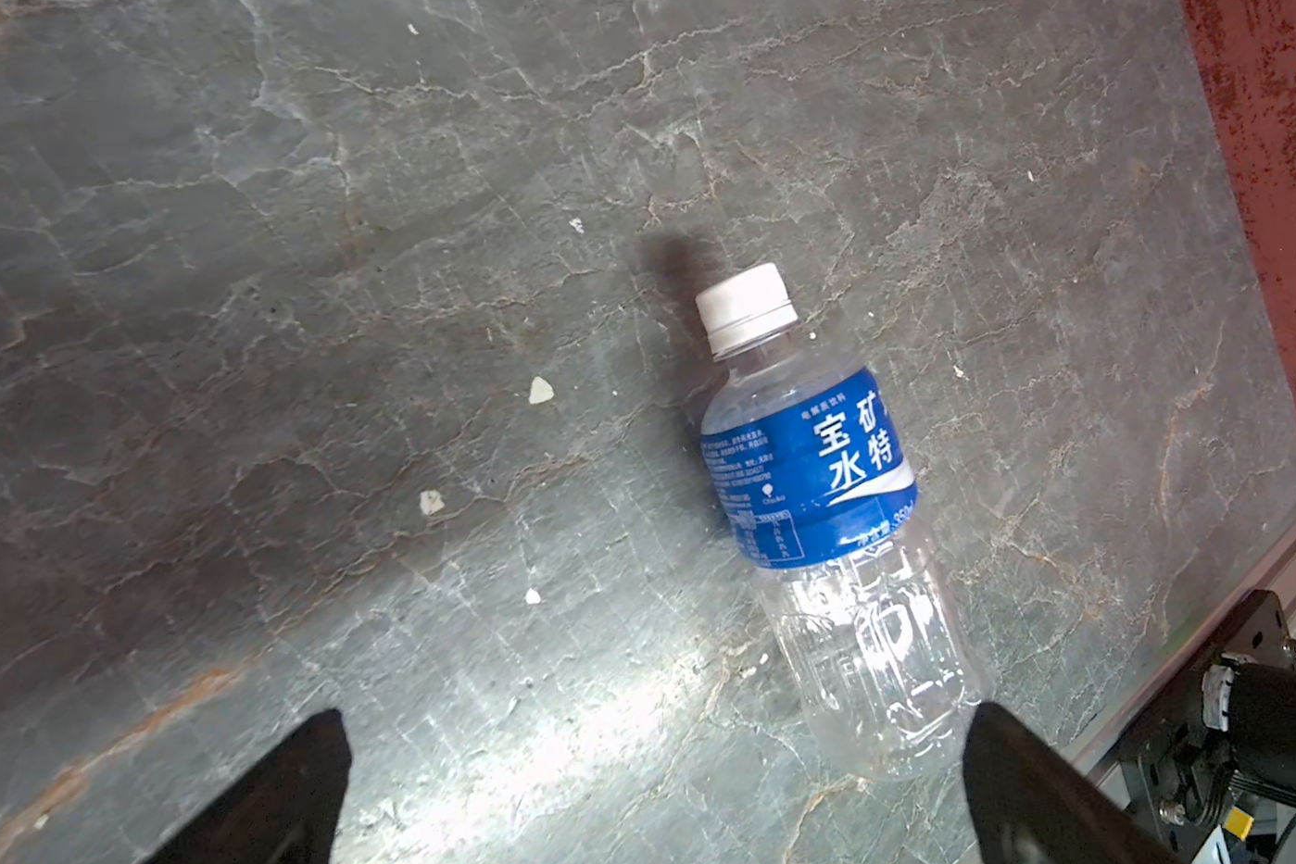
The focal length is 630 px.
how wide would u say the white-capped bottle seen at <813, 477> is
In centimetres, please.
The white-capped bottle seen at <813, 477>: about 5.7 centimetres.
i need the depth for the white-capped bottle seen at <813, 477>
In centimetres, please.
Looks like 19.0 centimetres.
